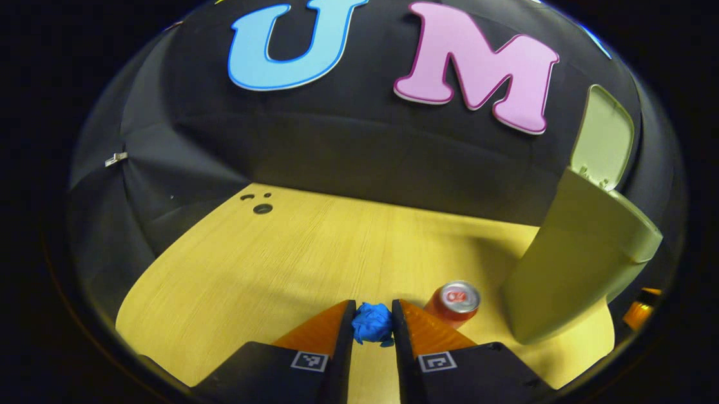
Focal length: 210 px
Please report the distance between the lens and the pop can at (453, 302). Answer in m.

About 0.186 meters from the camera.

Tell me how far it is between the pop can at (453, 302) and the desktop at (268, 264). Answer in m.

That's roughly 0.313 meters.

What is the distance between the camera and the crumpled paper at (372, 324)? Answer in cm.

11.1 centimeters, roughly.

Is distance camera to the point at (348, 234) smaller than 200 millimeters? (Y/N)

N.

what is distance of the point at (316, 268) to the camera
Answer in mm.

346 millimeters, roughly.

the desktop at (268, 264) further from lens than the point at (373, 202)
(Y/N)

N.

